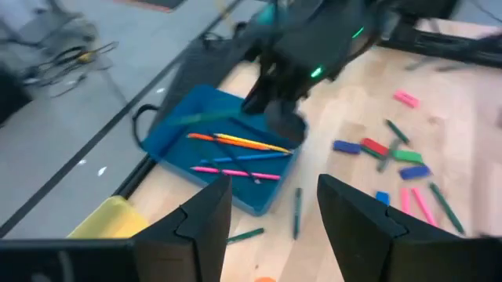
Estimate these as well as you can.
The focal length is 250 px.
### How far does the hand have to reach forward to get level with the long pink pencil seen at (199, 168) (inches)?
around 13.3 in

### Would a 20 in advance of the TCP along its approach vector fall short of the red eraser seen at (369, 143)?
nope

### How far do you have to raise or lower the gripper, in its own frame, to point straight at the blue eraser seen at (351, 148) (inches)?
down: 4.7 in

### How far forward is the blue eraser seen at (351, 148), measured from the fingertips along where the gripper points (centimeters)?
around 35.6 cm

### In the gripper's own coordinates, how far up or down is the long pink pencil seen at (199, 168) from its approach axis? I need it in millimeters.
down: 154 mm

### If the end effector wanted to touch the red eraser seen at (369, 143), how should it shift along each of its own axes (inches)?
right: 8.4 in; down: 4.4 in; forward: 14.3 in

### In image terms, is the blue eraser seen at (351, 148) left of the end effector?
nope

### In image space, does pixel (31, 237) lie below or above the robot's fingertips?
below

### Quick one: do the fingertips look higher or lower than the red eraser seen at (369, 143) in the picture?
lower

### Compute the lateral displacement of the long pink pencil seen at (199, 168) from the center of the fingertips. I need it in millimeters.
left: 112 mm

